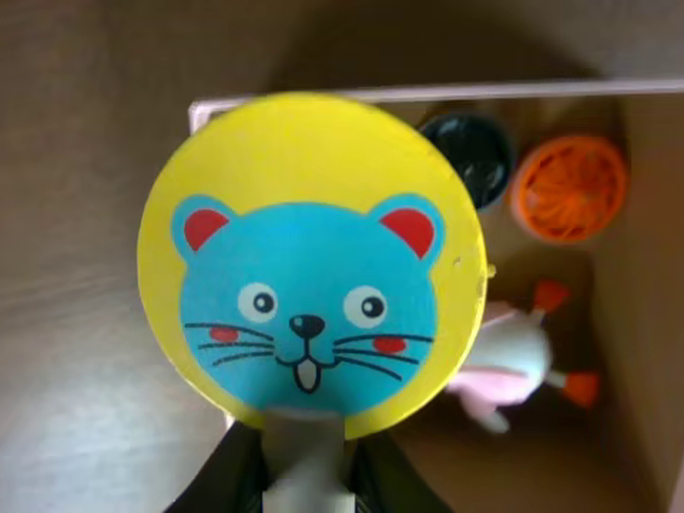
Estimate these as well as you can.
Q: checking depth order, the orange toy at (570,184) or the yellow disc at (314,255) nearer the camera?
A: The yellow disc is the nearer one.
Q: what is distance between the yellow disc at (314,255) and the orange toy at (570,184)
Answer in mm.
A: Just about 196 millimeters.
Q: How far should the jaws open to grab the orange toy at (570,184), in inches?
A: Around 2.1 inches, I'd say.
